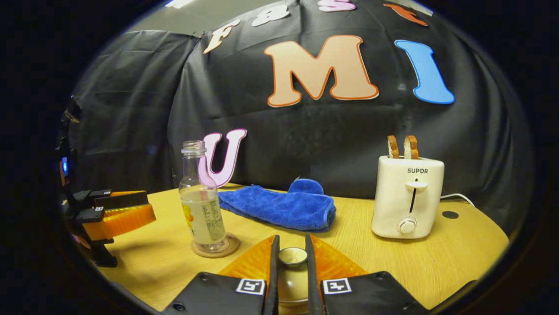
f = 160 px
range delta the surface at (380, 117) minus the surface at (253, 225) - 8 centimeters
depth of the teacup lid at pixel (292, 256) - 11 centimeters
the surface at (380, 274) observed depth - 5 centimeters
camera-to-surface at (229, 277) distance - 6 centimeters
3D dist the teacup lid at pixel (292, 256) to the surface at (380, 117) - 50 centimeters
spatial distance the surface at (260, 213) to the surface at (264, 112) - 45 centimeters
